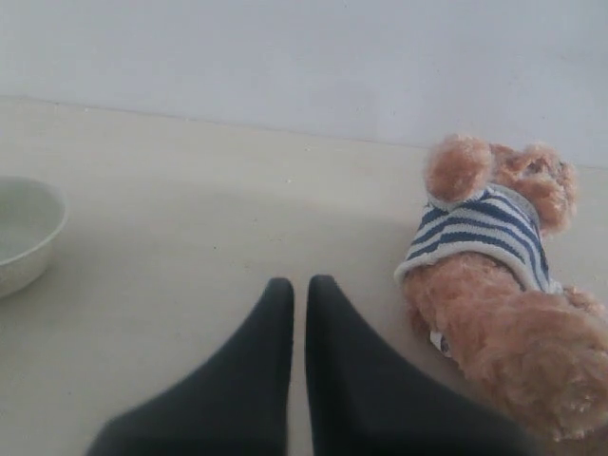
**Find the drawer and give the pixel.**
I can't find the drawer in this picture.

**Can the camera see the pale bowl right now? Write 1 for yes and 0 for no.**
1

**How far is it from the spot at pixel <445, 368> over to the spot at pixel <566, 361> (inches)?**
approx. 5.4 inches

